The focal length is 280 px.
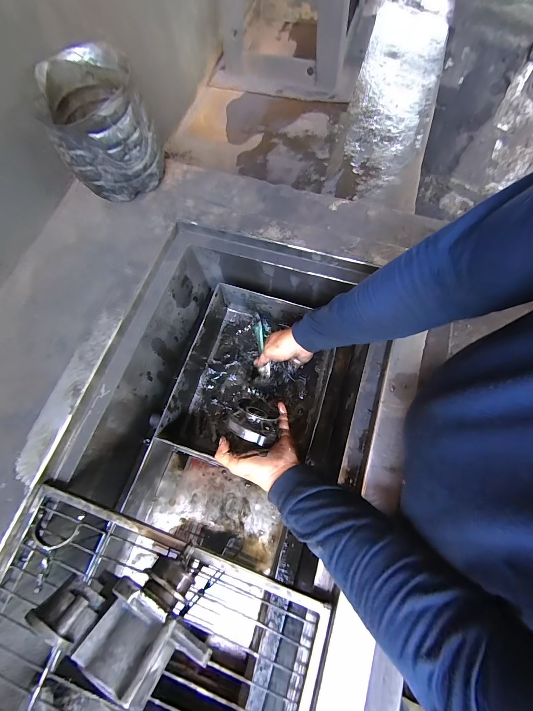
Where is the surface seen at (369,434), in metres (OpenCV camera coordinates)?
(0.155, 0.120, 0.425)

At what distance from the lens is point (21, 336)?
1.568 ft

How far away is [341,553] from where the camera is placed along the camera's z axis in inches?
11.92

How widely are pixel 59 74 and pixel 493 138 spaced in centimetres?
136.8

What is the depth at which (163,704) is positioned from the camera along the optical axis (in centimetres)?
33.2

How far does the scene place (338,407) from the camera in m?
0.611

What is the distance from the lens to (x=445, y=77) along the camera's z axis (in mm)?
1006

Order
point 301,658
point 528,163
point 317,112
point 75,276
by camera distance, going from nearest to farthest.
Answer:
point 301,658 < point 75,276 < point 317,112 < point 528,163

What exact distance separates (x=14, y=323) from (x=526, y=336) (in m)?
0.685

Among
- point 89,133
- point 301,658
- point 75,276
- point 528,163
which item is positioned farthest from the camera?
point 528,163

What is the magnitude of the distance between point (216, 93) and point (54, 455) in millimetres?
1051

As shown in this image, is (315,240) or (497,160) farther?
(497,160)

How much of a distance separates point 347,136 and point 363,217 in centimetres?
43.6

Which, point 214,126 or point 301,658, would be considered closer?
point 301,658

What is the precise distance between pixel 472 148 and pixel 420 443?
4.524 feet

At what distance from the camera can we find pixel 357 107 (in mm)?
808

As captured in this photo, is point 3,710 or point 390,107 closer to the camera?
point 3,710

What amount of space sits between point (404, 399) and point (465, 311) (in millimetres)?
147

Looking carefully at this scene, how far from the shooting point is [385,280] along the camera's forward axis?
1.201 feet

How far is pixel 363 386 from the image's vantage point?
45.2cm

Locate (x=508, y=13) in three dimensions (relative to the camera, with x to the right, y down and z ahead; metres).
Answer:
(0.778, -1.098, 0.902)

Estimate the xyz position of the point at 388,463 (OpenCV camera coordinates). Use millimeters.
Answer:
(167, 148, 385)

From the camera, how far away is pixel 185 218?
54.3 centimetres
